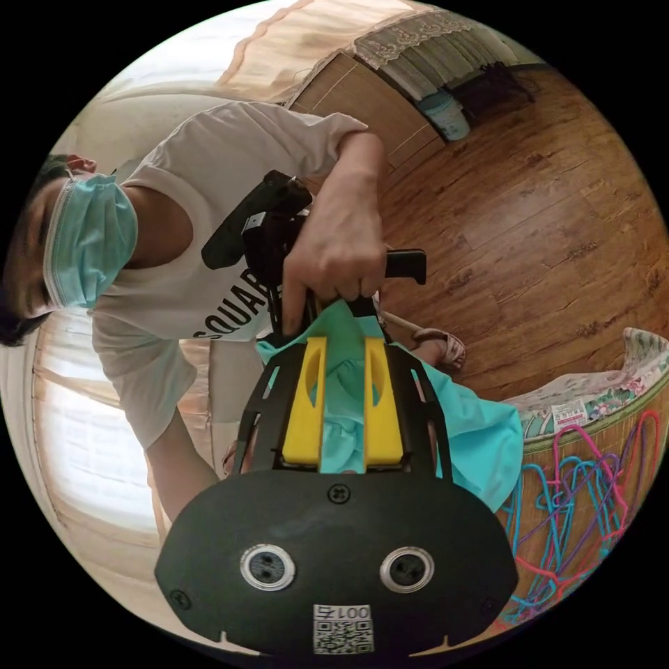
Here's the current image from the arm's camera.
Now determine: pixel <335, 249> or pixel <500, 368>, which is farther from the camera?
pixel <500, 368>
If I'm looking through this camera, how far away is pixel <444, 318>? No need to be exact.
0.79 m
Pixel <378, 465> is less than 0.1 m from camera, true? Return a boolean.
true
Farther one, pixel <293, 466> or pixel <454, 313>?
pixel <454, 313>
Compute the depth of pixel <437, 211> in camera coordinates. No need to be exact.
0.84 m
